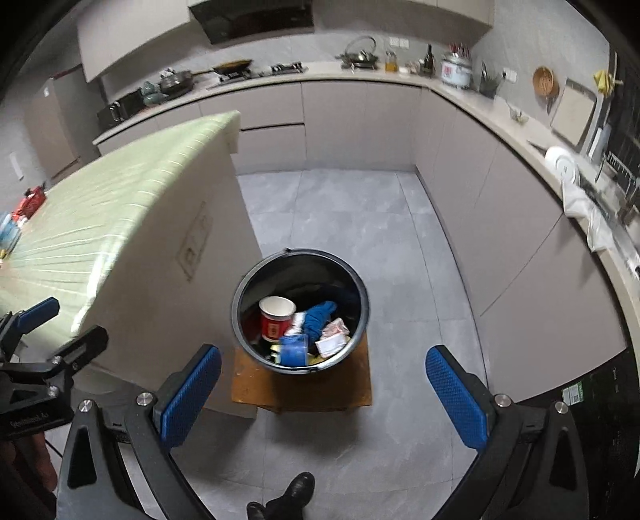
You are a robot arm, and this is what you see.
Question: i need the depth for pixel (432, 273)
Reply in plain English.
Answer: The camera sees pixel (432, 273) at a depth of 1.25 meters.

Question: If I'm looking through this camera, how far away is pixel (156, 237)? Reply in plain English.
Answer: The range from the camera to pixel (156, 237) is 0.35 meters.

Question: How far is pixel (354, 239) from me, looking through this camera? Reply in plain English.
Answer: From the lens, pixel (354, 239) is about 1.41 meters away.

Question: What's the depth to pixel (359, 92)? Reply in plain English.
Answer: Pixel (359, 92) lies at roughly 1.30 meters from the camera.

